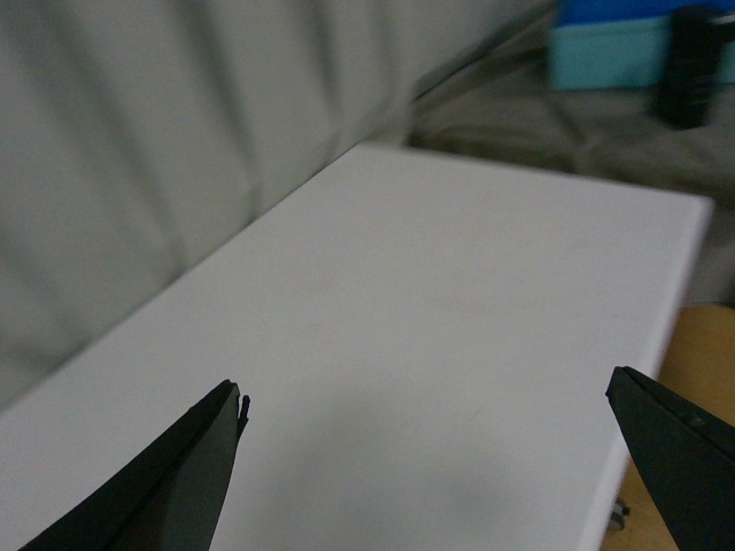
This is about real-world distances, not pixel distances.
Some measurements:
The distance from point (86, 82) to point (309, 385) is 305 mm.
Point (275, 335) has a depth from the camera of 429 mm.
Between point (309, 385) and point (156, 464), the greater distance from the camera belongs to point (309, 385).
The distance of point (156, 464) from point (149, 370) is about 384 mm.
